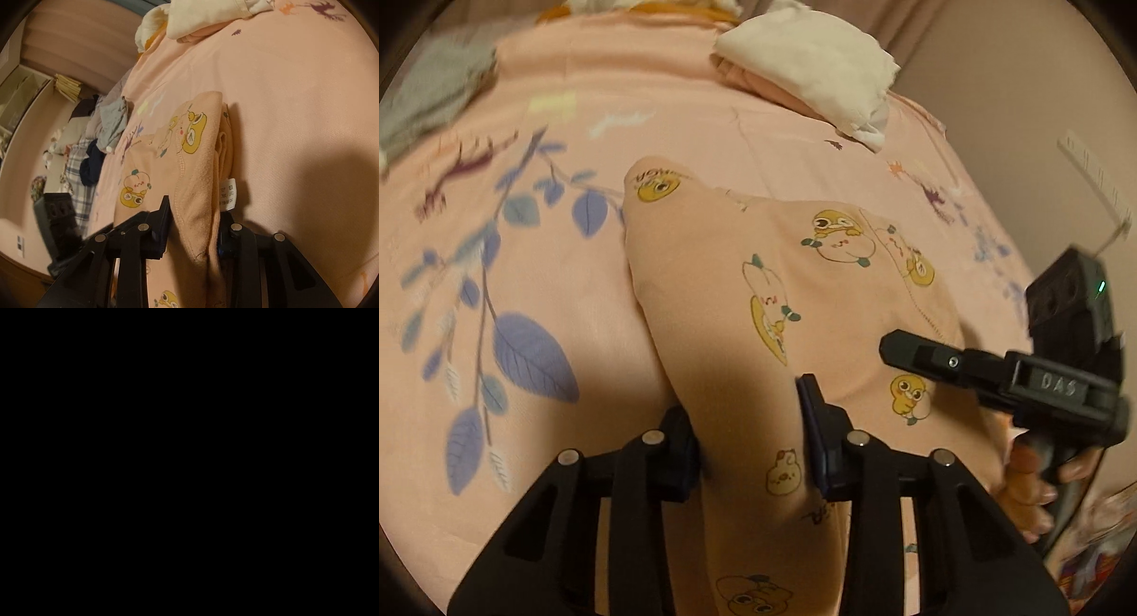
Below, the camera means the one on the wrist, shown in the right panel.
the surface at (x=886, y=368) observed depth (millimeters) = 161
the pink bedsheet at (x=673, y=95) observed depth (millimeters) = 280
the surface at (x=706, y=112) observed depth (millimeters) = 276
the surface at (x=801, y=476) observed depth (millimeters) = 80
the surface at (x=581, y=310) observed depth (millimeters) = 124
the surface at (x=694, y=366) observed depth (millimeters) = 100
